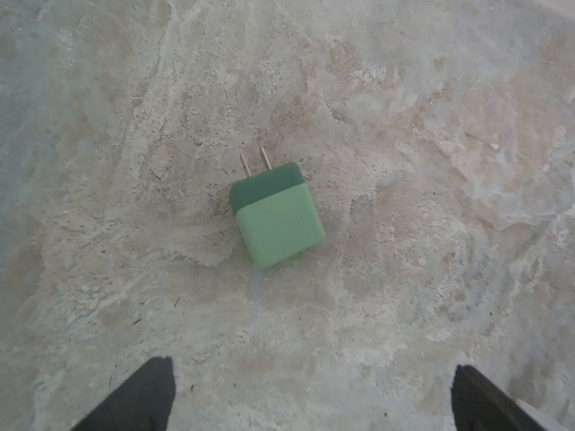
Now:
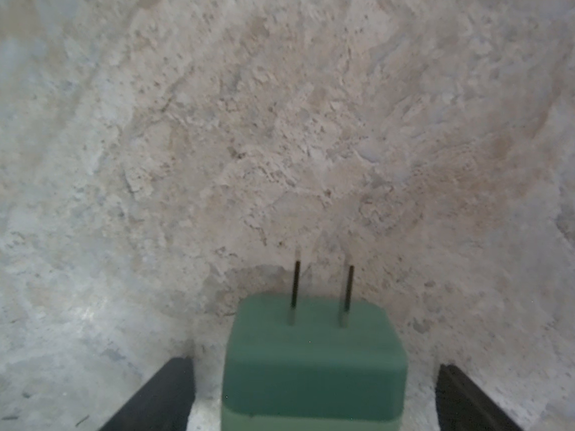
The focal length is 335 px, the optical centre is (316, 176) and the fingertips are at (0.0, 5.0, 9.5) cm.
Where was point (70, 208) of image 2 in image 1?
[133, 197]
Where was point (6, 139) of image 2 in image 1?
[92, 180]
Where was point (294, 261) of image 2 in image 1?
[243, 174]
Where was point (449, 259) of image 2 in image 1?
[303, 147]
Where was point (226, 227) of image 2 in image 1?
[207, 174]
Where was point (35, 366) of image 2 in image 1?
[141, 284]
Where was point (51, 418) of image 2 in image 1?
[160, 309]
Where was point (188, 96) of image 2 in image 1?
[168, 130]
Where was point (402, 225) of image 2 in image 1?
[278, 142]
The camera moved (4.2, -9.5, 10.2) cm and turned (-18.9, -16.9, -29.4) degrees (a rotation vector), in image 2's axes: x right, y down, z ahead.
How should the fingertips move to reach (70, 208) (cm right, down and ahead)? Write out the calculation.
In image 1: (133, 197)
Lens distortion: small
With the camera's turn undone = (133, 197) rotated by (18.9, 16.9, 29.4) degrees = (275, 25)
Parallax in x = 275 - 70 = 205 px
Pixels from centre = 275 - 316 = -41 px
Depth = (focal length × move right - pixels from centre × move ahead) / parallax = (335 × 4.2 - (-41) × 10.2) / 205 = (1407 - (-418.2)) / 205 = 1825.2 / 205 = 8.9 cm
Right of the camera = (x - centre x) × depth / focal length = (70 - 316) × 8.9 / 335 = -6.5 cm
Down from the camera = (y - centre y) × depth / focal length = (208 - 176) × 8.9 / 335 = 0.9 cm
Offset = (right, down, depth) - fingertips = (-6.5, 0.9, 8.9) - (0.0, 5.0, 9.5) = (-6.5, -4.1, -0.6) cm
Would closing now pinch that exact spot? no
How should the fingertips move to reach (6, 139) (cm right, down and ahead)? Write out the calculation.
In image 1: (92, 180)
Lens distortion: small
With the camera's turn undone = (92, 180) rotated by (18.9, 16.9, 29.4) degrees = (249, -8)
Parallax in x = 249 - 6 = 243 px
Pixels from centre = 249 - 316 = -67 px
Depth = (focal length × move right - pixels from centre × move ahead) / parallax = (335 × 4.2 - (-67) × 10.2) / 243 = (1407 - (-683.4)) / 243 = 2090.4 / 243 = 8.6 cm
Right of the camera = (x - centre x) × depth / focal length = (6 - 316) × 8.6 / 335 = -8.0 cm
Down from the camera = (y - centre y) × depth / focal length = (139 - 176) × 8.6 / 335 = -0.9 cm
Offset = (right, down, depth) - fingertips = (-8.0, -0.9, 8.6) - (0.0, 5.0, 9.5) = (-8.0, -5.9, -0.9) cm
Would closing now pinch that exact spot? no
